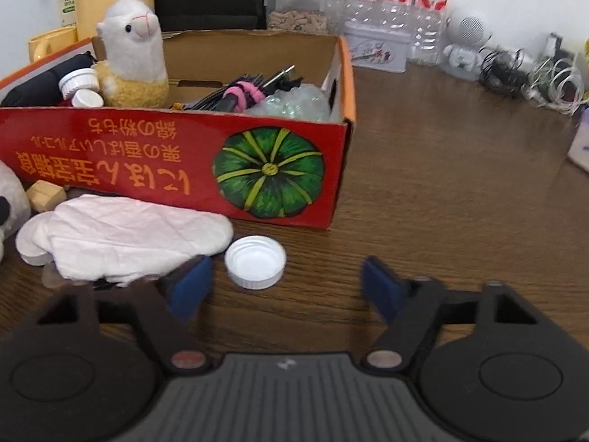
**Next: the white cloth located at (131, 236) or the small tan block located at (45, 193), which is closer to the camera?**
The closer one is the white cloth.

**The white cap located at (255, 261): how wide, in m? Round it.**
Around 0.03 m across.

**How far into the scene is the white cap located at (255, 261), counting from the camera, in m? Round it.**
Around 0.16 m.

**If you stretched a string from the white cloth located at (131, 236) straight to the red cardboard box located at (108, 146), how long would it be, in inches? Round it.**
Looks like 2 in.

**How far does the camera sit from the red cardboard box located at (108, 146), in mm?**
175 mm from the camera.

